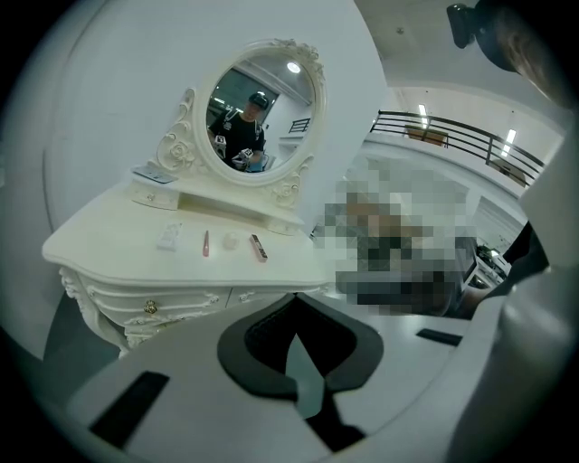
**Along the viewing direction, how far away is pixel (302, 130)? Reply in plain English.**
Seen from the camera, pixel (302, 130) lies at a depth of 493.8 centimetres.

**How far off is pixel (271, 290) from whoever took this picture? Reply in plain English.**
From the look of it, pixel (271, 290) is 40.1 centimetres from the camera.

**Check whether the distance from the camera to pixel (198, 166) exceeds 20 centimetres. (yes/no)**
Yes

